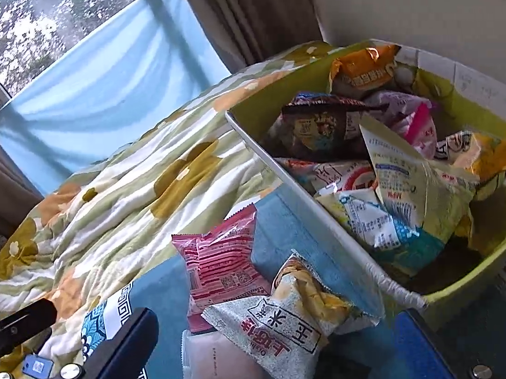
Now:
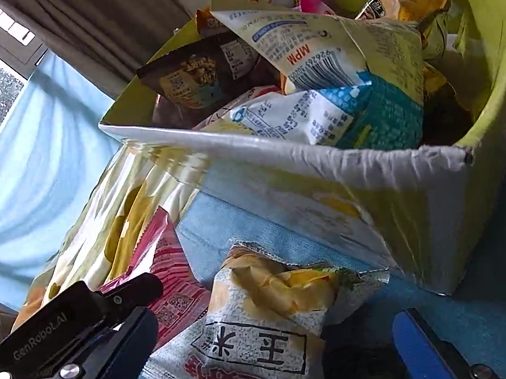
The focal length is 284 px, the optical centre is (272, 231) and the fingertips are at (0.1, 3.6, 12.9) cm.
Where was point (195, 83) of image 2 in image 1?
[318, 132]
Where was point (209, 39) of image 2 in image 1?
[342, 105]
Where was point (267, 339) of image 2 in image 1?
[301, 327]
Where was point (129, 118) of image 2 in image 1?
[250, 117]
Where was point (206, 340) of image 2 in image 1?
[260, 312]
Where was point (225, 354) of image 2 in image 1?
[275, 326]
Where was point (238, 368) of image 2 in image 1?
[278, 336]
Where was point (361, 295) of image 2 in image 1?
[359, 325]
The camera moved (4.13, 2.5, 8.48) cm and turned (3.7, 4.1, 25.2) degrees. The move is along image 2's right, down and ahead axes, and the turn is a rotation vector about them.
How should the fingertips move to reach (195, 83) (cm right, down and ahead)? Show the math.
Same point in image 1: (318, 132)
Lens distortion: too large to triangulate
Estimated depth ≈ 18.3 cm
Right of the camera ≈ -5.7 cm
Down from the camera ≈ -10.9 cm
Offset = (right, down, depth) - fingertips = (-5.7, -10.9, 18.3) - (0.1, 3.6, 12.9) = (-5.8, -14.5, 5.4) cm
Between the fingers? no
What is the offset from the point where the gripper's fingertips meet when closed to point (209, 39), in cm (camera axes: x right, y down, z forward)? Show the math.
Same point in image 1: (342, 105)
Lens distortion: too large to triangulate
Estimated depth ≈ 17.3 cm
Right of the camera ≈ -4.7 cm
Down from the camera ≈ -14.4 cm
Offset = (right, down, depth) - fingertips = (-4.7, -14.4, 17.3) - (0.1, 3.6, 12.9) = (-4.8, -18.0, 4.4) cm
Between the fingers? no
